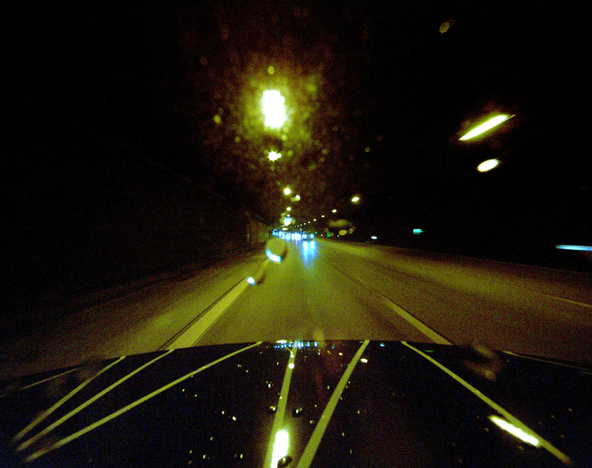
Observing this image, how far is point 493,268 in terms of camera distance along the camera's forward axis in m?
8.49

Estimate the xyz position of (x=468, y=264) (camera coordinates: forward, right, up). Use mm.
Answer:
(9480, 7799, -1308)

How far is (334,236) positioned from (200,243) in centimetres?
4314

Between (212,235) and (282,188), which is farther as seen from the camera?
(282,188)

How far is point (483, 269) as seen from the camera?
8.46m

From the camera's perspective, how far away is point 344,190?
19726mm

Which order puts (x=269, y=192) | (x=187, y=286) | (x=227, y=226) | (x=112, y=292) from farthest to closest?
(x=269, y=192), (x=227, y=226), (x=187, y=286), (x=112, y=292)

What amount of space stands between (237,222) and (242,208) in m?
1.51

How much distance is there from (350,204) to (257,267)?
65.0ft

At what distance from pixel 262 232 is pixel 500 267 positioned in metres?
30.5

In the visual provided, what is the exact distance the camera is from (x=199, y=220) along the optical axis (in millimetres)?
11467

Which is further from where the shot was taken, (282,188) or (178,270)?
(282,188)

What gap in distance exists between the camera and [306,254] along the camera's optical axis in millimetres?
16077

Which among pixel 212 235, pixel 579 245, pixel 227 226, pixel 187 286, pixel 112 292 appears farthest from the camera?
pixel 227 226

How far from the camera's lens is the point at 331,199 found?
81.6ft

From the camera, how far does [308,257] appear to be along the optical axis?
14150mm

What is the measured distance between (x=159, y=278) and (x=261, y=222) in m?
27.6

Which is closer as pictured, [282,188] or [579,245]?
[579,245]

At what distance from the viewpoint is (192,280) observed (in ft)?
26.8

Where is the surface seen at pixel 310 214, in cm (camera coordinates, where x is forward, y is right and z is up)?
(3710, 236, 396)

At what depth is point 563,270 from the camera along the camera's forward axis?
7.48 m

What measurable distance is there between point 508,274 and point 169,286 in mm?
11818

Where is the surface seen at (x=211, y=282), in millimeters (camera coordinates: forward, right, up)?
(7570, -3110, -1677)
